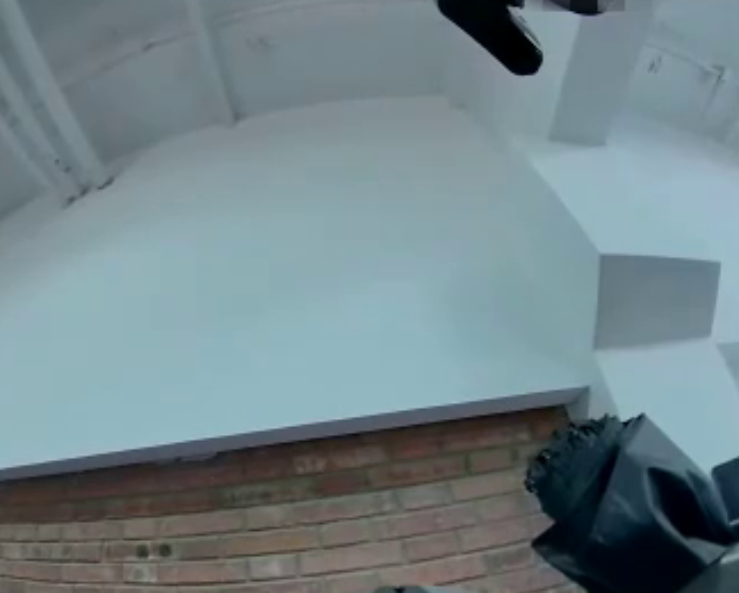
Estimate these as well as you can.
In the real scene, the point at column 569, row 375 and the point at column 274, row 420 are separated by 26 in, point to point.
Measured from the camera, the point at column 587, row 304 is 27 in away.
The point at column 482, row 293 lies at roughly 34 in from the camera.
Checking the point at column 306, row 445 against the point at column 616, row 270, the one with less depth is the point at column 616, row 270.
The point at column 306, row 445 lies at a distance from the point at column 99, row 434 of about 21 in.
